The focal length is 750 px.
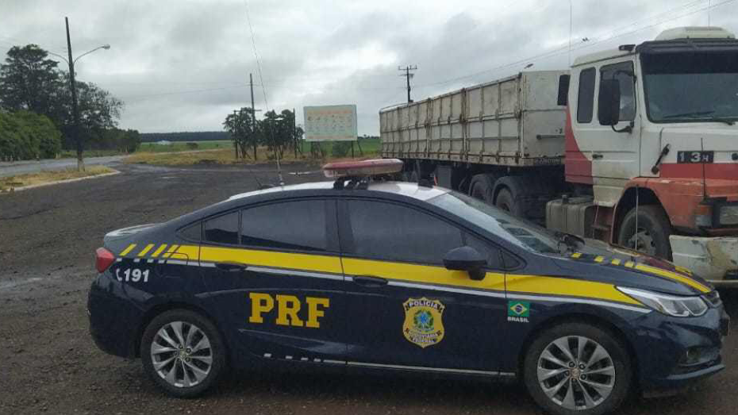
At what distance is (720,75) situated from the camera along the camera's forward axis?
7725 mm

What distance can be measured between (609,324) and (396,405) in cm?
148

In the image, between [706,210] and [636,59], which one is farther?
[636,59]

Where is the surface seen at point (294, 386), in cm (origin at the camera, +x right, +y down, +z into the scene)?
(-54, 129, 540)

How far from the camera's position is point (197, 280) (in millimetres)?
5156

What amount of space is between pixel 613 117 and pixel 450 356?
4248 mm

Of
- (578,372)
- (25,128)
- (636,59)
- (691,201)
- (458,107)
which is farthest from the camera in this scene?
(25,128)

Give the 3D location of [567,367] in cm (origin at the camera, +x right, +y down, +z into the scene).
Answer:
(121, 98, 449)

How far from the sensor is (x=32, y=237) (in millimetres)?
14494

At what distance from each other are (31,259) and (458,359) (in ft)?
29.9

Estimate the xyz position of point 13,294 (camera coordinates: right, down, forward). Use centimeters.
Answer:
(-416, 103, 898)

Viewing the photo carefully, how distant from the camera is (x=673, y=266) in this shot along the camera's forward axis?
16.6 ft

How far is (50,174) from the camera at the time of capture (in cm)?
3951

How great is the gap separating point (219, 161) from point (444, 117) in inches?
1827

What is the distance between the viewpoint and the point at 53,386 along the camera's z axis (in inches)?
218

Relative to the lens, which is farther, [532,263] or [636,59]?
[636,59]

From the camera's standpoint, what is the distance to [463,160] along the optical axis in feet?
44.7

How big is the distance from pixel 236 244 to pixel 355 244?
2.82 ft

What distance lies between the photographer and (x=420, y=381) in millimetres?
5376

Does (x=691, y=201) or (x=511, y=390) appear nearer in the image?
(x=511, y=390)

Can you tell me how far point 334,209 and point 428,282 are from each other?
2.80 ft

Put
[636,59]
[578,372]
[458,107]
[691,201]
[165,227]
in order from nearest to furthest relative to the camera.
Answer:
[578,372], [165,227], [691,201], [636,59], [458,107]

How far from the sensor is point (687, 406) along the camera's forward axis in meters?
4.69
